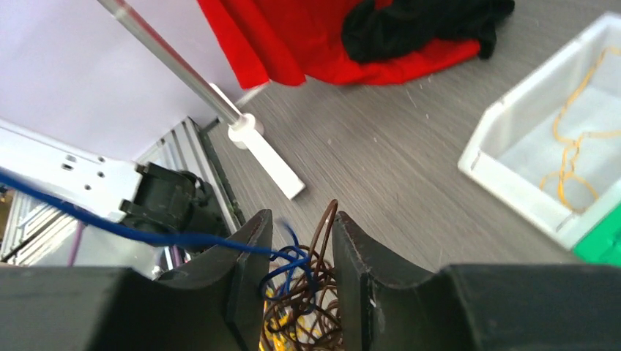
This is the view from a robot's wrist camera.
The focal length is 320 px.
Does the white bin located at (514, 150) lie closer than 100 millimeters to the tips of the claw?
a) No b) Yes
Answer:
a
